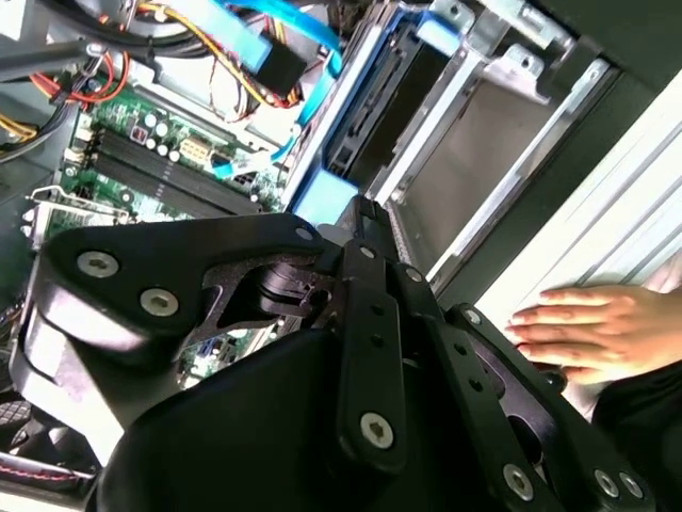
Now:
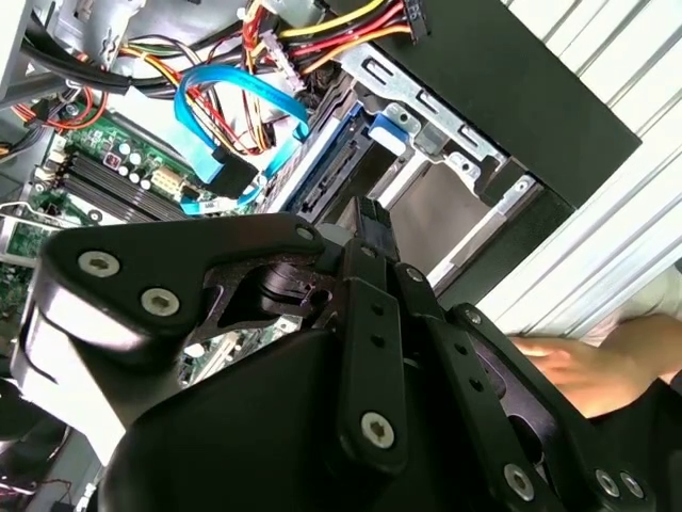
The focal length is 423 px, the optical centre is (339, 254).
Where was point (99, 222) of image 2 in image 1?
[130, 203]
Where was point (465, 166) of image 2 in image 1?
[524, 63]
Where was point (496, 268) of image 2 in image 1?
[568, 175]
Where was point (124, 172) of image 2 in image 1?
[151, 145]
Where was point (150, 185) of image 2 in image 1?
[179, 156]
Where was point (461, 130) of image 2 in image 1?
[522, 13]
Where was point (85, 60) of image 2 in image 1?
[104, 21]
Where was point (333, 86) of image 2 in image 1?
[360, 23]
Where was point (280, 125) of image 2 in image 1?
[309, 78]
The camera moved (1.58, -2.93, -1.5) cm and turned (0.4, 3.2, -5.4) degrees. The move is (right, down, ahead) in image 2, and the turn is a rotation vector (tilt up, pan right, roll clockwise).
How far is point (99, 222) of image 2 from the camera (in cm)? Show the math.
Match in image 1: (130, 203)
Lens distortion: small
Corrected for the turn = (130, 203) rotated by (-0.4, -3.2, 5.4) degrees = (106, 183)
Parallax in y = 183 - 222 = -39 px
Pixels from centre = 183 - 254 = -71 px
Depth = (focal length × move down - pixels from centre × move ahead) / parallax = (423 × (-2.93) - (-71) × (-1.5)) / (-39) = (-1239.39 - 106.5) / (-39) = -1345.89 / (-39) = 34.5 cm
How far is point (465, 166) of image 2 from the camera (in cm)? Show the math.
Match in image 1: (524, 63)
Lens distortion: small
Corrected for the turn = (524, 63) rotated by (-0.4, -3.2, 5.4) degrees = (512, 88)
Parallax in y = 88 - 166 = -78 px
Pixels from centre = 88 - 254 = -166 px
Depth = (focal length × move down - pixels from centre × move ahead) / parallax = (423 × (-2.93) - (-166) × (-1.5)) / (-78) = (-1239.39 - 249) / (-78) = -1488.39 / (-78) = 19.1 cm
